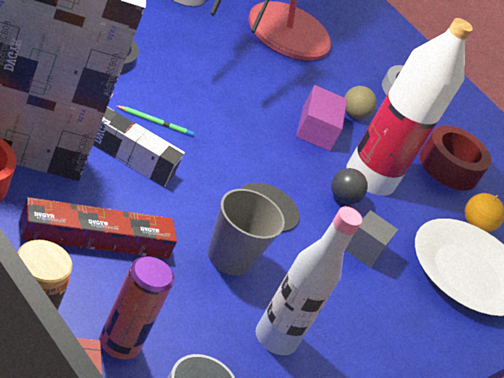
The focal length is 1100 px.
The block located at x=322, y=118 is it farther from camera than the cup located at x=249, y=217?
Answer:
Yes
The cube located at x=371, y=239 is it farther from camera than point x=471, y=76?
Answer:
No
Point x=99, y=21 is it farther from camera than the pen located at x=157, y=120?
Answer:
No
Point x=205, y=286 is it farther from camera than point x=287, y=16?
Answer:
No
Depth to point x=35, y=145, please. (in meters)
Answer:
Around 1.48m
